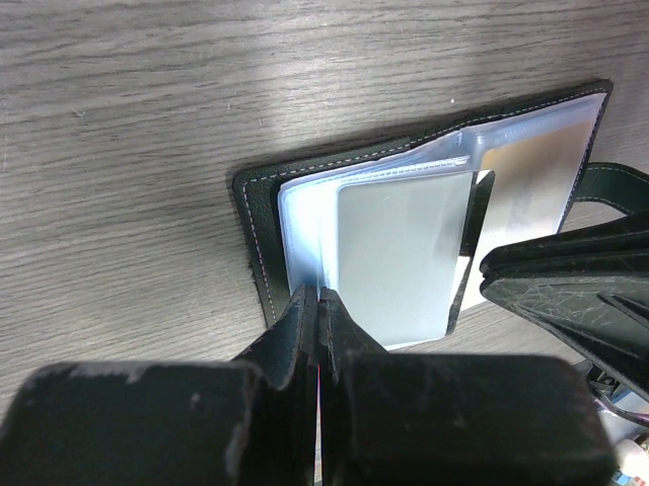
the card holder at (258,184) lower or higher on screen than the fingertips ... higher
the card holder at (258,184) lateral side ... left
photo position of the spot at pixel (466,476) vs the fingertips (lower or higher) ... lower
